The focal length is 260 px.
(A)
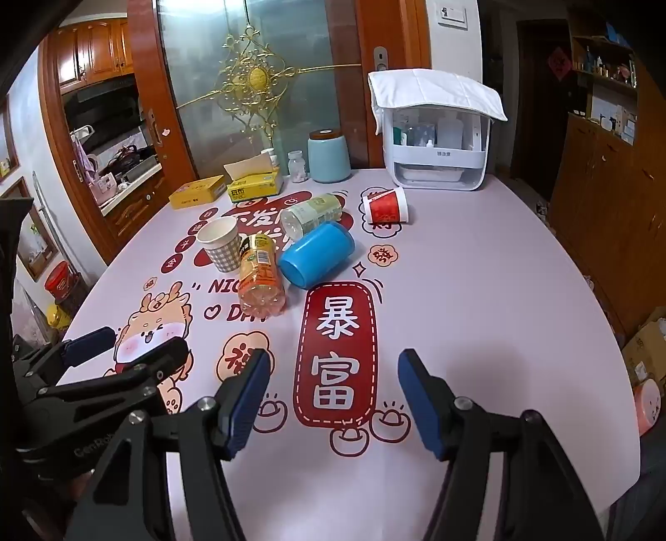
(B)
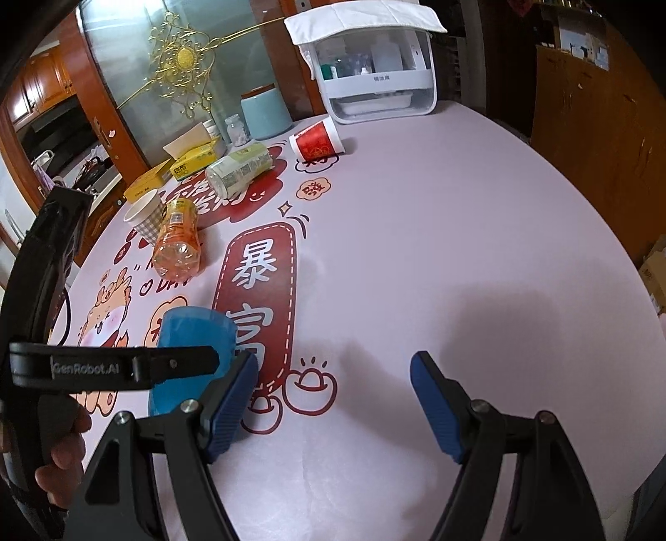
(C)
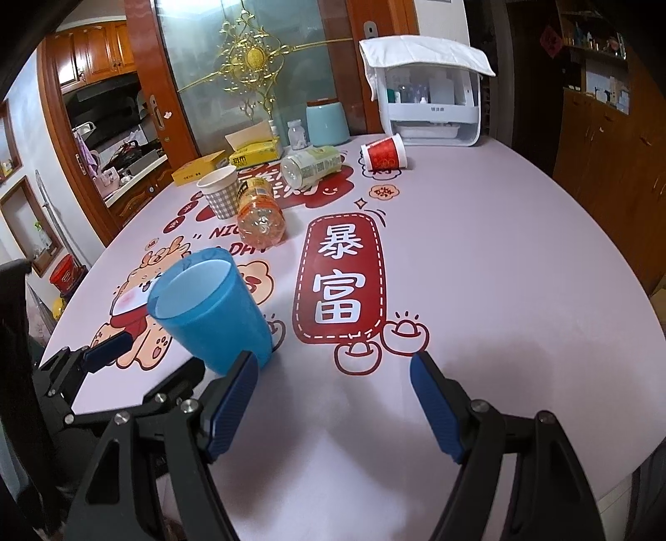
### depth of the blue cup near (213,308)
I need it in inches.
Approximately 5.6 in.

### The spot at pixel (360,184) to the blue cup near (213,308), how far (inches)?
Approximately 14.3 in.

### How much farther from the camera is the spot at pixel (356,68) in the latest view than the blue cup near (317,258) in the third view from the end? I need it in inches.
7.4 in.

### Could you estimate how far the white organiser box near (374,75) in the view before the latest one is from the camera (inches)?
Approximately 14.6 in.

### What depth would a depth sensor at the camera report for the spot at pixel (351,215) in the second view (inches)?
Approximately 11.3 in.

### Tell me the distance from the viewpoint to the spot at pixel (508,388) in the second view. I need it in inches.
Approximately 5.7 in.

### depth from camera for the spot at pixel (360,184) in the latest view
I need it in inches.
Approximately 16.7 in.

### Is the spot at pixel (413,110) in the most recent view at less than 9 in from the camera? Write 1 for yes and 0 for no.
0

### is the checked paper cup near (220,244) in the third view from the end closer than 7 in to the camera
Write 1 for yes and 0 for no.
0

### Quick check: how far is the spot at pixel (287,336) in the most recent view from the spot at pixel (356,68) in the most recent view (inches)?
Approximately 30.0 in.

